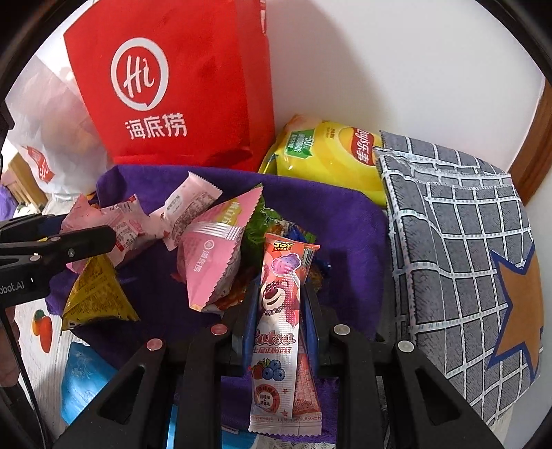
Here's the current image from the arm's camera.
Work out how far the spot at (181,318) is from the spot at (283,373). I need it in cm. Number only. 11.3
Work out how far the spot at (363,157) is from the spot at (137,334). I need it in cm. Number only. 28.7
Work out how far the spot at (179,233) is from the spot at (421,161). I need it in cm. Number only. 27.0
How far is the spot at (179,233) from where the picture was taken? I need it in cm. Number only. 19.5
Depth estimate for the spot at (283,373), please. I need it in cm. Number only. 8.0
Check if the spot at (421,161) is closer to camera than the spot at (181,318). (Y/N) N
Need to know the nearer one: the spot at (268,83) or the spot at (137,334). spot at (137,334)
